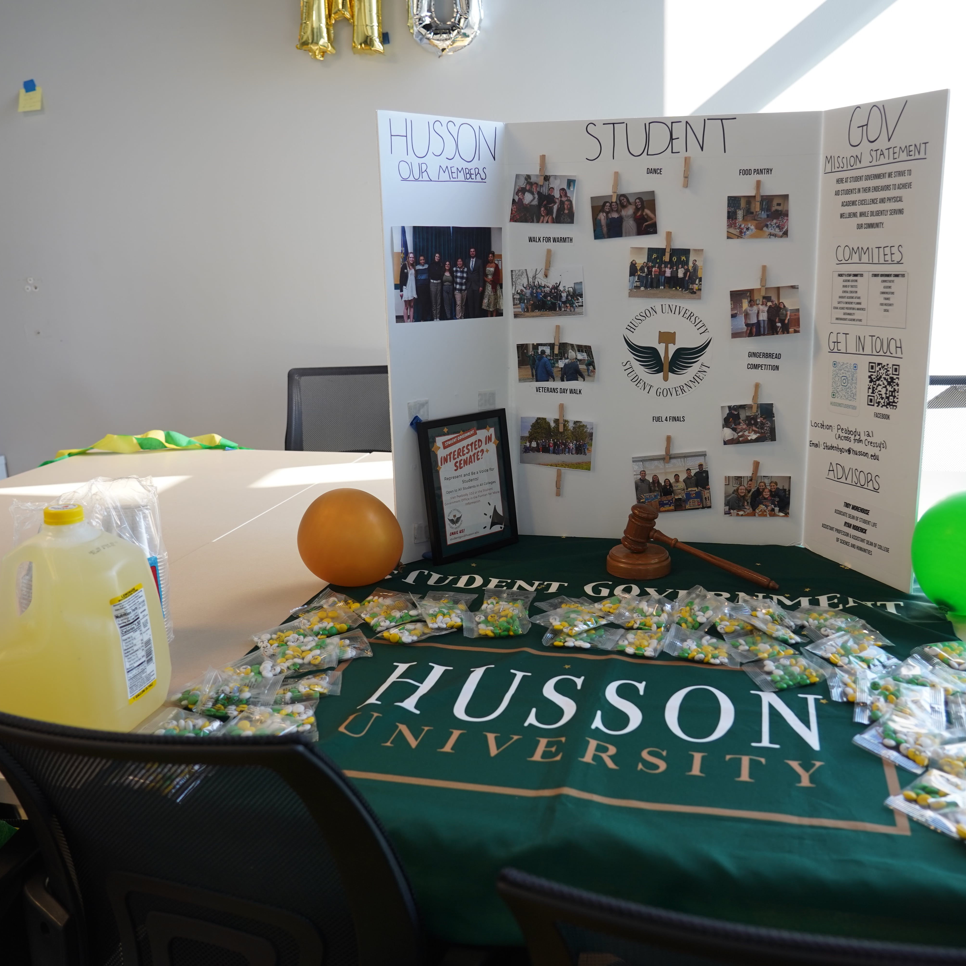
Looking through the camera, the plastic jug of lemonade is about 1.4m away.
Judging by eye, the group photo on poster at <445, 273> is 1.9m from the camera.
From the viewpoint of this photo, the orange balloon at <350, 537> is 1.8m away.
The scene depth at the spot at <643, 406> is 2.0m.
The distance of the plastic jug of lemonade at <79, 629> from the orange balloon at <350, 537> is about 0.5m.
